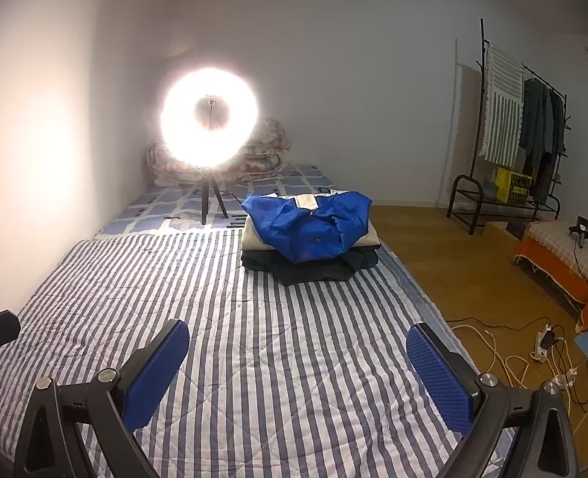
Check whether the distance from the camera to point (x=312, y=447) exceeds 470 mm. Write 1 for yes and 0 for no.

0

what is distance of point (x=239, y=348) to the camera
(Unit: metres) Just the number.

0.374

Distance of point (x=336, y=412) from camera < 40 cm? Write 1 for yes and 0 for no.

1

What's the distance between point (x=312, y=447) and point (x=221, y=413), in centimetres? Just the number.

11.9

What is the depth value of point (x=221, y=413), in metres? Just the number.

0.271

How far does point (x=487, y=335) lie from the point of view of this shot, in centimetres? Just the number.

79.3

